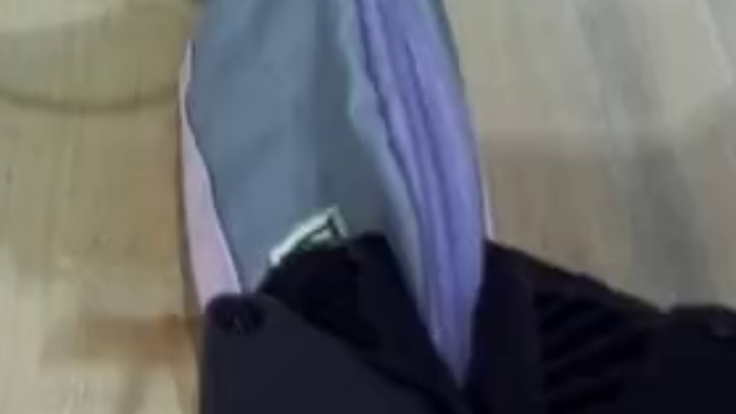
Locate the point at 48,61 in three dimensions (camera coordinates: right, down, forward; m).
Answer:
(-0.117, -0.053, 0.338)

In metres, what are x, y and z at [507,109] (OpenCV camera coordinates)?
(0.049, -0.035, 0.361)

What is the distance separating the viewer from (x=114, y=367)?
0.272 meters

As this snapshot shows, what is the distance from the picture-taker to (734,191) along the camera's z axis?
354 mm

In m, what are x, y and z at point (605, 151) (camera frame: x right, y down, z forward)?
(0.081, -0.020, 0.356)

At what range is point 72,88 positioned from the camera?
33.3 cm

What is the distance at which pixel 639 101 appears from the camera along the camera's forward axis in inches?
14.70

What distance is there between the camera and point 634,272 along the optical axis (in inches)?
12.82

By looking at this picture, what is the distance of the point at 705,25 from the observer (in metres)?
0.406

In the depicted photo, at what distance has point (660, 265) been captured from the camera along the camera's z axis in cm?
33.0

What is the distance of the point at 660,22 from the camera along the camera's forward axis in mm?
402

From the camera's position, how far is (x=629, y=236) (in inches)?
13.17
